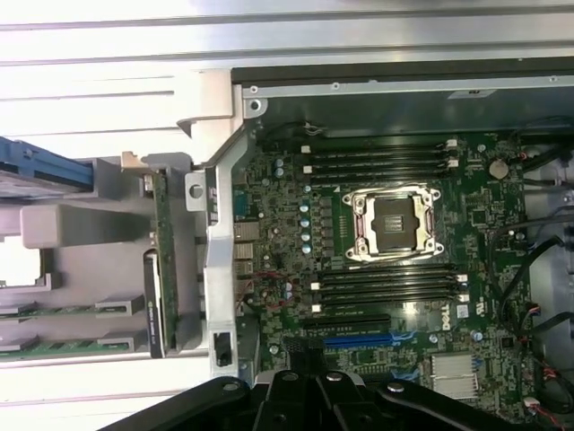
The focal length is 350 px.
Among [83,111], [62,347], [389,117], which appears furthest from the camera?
[83,111]

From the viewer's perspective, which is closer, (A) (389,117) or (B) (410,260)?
(A) (389,117)

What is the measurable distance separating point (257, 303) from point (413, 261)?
0.538 ft

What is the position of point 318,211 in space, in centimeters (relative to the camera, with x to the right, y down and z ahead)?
(3.3, -0.8, 36.0)

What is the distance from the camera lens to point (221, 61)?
1.259 feet

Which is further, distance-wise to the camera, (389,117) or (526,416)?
(526,416)

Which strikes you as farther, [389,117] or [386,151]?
[386,151]

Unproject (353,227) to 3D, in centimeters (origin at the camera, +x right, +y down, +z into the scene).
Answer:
(6.9, 0.8, 36.0)

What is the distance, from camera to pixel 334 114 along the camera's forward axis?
0.874 feet

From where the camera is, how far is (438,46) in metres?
0.386

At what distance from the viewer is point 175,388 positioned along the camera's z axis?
373 mm

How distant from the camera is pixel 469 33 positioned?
15.25 inches

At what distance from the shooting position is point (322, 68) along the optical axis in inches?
8.40

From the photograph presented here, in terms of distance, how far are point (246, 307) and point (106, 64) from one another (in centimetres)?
30.2

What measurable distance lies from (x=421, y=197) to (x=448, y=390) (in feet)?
0.653

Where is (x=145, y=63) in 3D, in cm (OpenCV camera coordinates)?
(-15.3, -17.0, 38.2)

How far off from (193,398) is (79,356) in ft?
1.154

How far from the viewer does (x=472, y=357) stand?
357mm

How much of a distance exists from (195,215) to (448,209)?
26.6 cm

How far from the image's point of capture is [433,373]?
14.07 inches

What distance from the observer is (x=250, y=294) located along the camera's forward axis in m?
0.355

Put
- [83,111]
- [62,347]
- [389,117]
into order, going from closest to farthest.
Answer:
[389,117]
[62,347]
[83,111]

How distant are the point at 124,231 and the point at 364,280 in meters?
0.246
